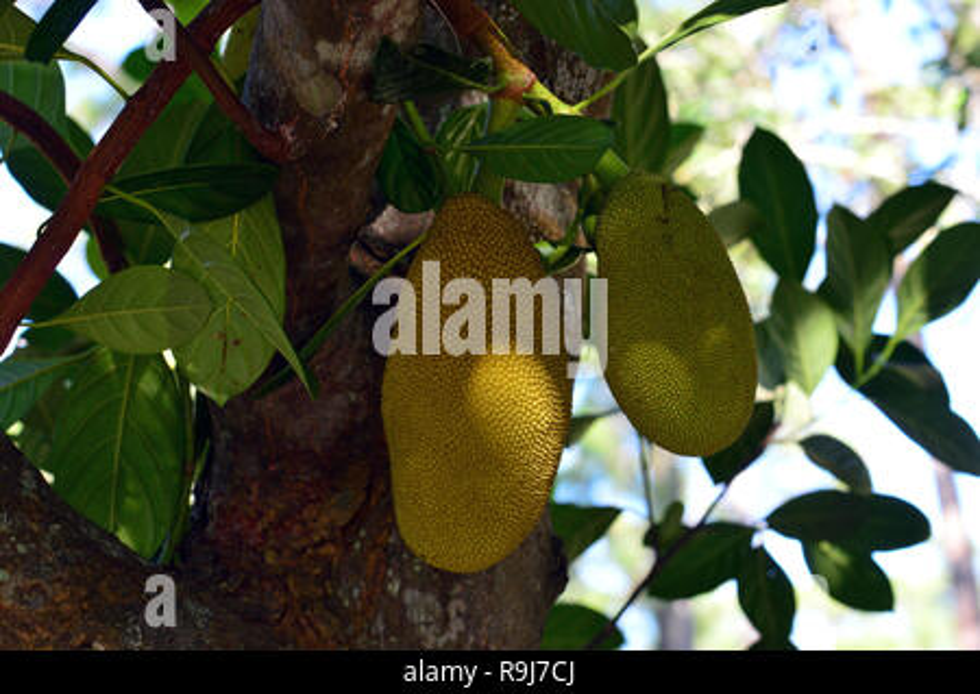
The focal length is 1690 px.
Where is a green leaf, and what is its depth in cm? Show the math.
Location: (123, 447)
Edge pixels: (116, 355), (136, 551)
Span in the image = √((136 - 116)² + (551 - 355)²) = 197 px
Physical span ≈ 19.1 cm
Depth = focal length · physical span / span in the image = 1690 · 19.1 / 197 = 163.9 cm
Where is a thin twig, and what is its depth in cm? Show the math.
Location: (656, 571)
Edge pixels: (586, 649), (728, 486)
Span in the image = √((728 - 586)² + (649 - 486)²) = 216 px
Physical span ≈ 24.3 cm
Depth = focal length · physical span / span in the image = 1690 · 24.3 / 216 = 190.1 cm
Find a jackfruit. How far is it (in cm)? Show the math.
Location: (473, 403)
Edge pixels: (469, 568), (482, 199)
Span in the image = √((482 - 469)² + (568 - 199)²) = 369 px
Physical span ≈ 29.8 cm
Depth = focal length · physical span / span in the image = 1690 · 29.8 / 369 = 136.5 cm
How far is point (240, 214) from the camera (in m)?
1.45
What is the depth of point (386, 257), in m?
1.61
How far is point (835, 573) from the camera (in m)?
1.90
